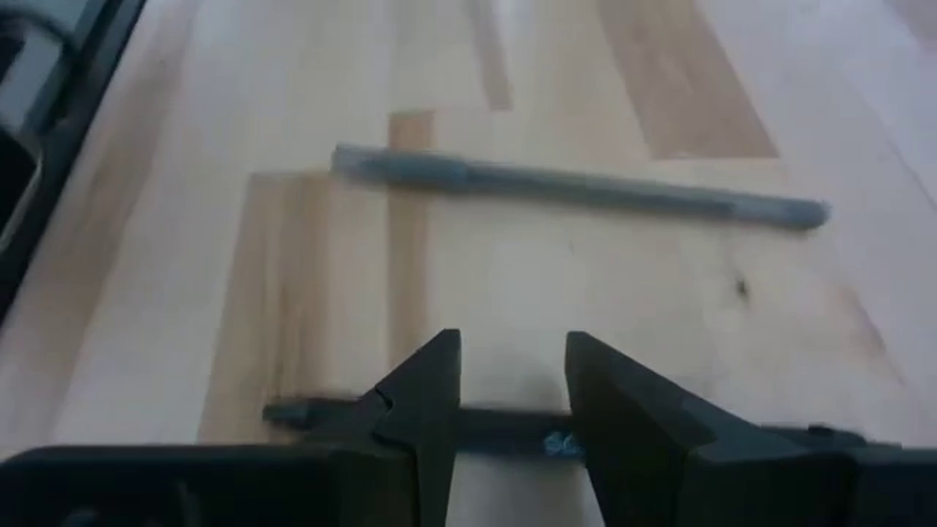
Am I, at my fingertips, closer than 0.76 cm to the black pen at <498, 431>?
no
